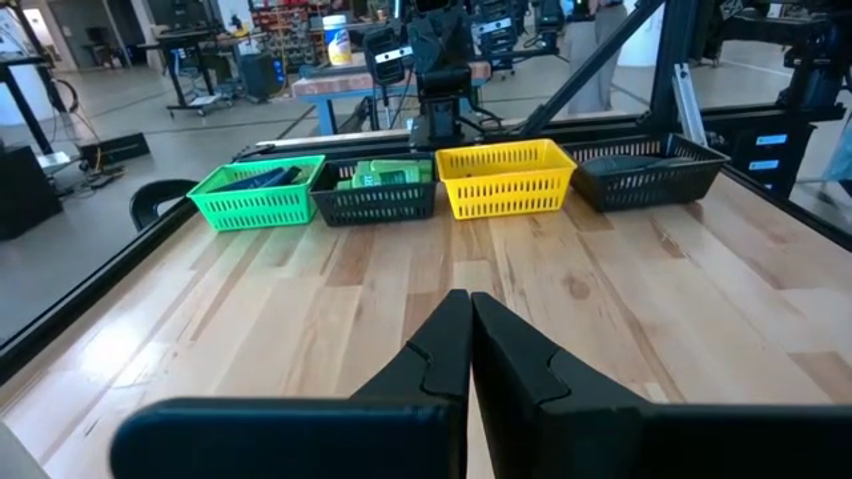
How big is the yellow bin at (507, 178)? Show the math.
True size ≈ 14.1 cm
Edges: (446, 185), (572, 172)
Apparent size = sqrt((572 - 446)^2 + (185 - 172)^2) = 127 px
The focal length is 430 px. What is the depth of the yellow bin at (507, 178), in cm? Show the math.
Distance from the camera = focal length * true size / apparent size = 430 * 14.1 / 127 = 47.7 cm
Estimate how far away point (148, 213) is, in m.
0.60
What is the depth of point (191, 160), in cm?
366.8
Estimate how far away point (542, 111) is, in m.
0.71
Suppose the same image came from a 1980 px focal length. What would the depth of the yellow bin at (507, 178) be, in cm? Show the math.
Distance from the camera = focal length * true size / apparent size = 1980 * 14.1 / 127 = 219.8 cm
